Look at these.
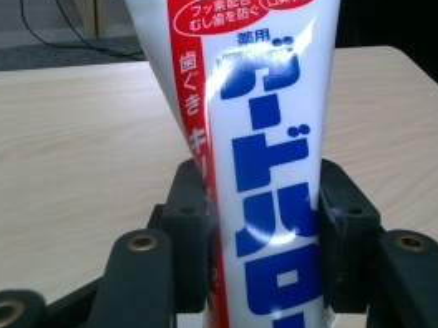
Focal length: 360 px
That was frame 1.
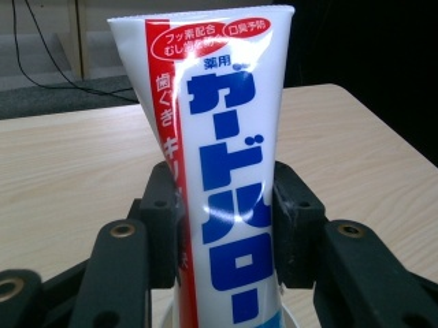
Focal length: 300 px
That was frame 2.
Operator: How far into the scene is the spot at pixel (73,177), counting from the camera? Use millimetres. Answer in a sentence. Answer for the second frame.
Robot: The spot at pixel (73,177) has a depth from the camera of 286 millimetres.
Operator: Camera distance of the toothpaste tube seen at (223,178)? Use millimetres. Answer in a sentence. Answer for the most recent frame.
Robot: The toothpaste tube seen at (223,178) has a depth from the camera of 84 millimetres.
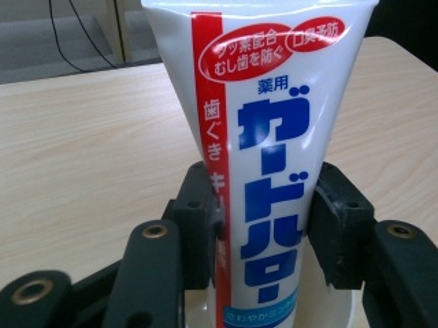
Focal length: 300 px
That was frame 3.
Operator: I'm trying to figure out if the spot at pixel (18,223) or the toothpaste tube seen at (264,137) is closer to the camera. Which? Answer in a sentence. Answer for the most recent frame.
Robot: Comparing how far the spot at pixel (18,223) and the toothpaste tube seen at (264,137) are from the camera, the nearer is the toothpaste tube seen at (264,137).
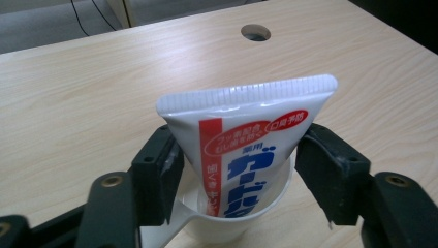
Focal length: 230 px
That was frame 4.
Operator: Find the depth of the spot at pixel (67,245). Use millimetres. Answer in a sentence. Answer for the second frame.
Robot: The picture puts the spot at pixel (67,245) at a depth of 241 millimetres.
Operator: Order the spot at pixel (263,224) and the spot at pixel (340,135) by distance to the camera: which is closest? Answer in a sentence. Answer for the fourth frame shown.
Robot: Measured from the camera, the closer of the spot at pixel (263,224) and the spot at pixel (340,135) is the spot at pixel (263,224).
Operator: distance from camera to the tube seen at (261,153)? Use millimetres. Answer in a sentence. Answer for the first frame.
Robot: The camera sees the tube seen at (261,153) at a depth of 85 millimetres.
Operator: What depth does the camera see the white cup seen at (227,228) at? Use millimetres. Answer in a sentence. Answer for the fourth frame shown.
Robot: Judging by eye, the white cup seen at (227,228) is 116 millimetres from the camera.
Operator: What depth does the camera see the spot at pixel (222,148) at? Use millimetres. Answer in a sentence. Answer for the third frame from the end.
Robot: The camera sees the spot at pixel (222,148) at a depth of 84 millimetres.
